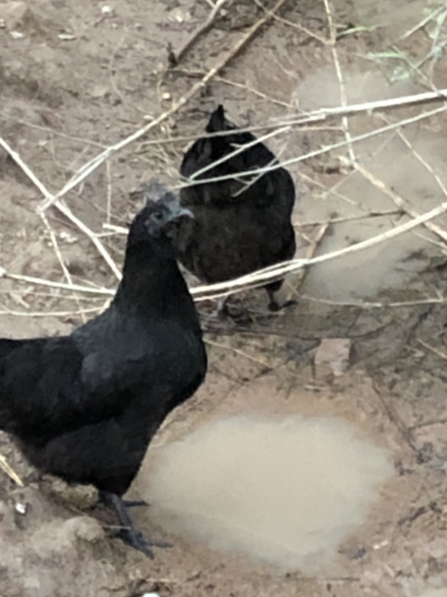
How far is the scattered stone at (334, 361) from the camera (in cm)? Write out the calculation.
Edge pixels: (325, 338), (325, 378)
Real size: about 17.0 cm
Apparent size = 378 - 338 = 40 px
Focal length: about 980 px
Depth = focal length * real size / apparent size = 980 * 17.0 / 40 = 416.5 cm
